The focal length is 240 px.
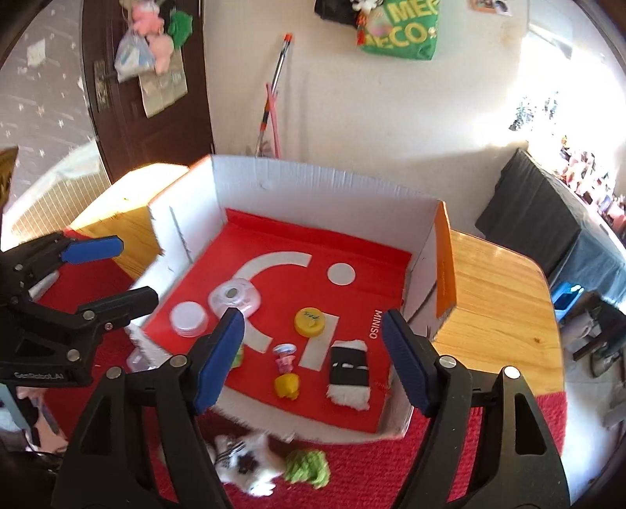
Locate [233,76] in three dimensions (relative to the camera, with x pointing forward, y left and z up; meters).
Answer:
(1.126, 0.463, 1.043)

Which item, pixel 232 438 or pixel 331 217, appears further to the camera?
pixel 331 217

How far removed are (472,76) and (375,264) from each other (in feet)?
3.58

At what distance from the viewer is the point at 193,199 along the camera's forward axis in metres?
0.28

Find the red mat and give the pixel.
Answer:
(371, 477)

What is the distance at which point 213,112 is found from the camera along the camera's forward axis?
53.38 inches

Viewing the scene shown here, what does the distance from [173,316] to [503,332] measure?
0.41m

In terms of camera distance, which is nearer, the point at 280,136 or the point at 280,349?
the point at 280,349

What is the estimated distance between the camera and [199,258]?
0.31m

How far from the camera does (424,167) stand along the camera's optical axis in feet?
3.67

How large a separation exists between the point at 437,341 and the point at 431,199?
0.526ft

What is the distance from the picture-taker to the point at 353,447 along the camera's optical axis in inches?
6.34

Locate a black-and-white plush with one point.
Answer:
(244, 463)

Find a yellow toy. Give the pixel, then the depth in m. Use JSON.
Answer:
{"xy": [286, 385], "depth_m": 0.187}

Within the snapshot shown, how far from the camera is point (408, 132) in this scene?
3.376 ft

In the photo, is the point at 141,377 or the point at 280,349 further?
the point at 280,349

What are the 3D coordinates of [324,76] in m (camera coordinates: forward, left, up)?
(0.983, -0.066, 0.873)

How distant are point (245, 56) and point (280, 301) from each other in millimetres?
1415

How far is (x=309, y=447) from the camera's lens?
161mm

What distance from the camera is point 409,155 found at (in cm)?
110.7
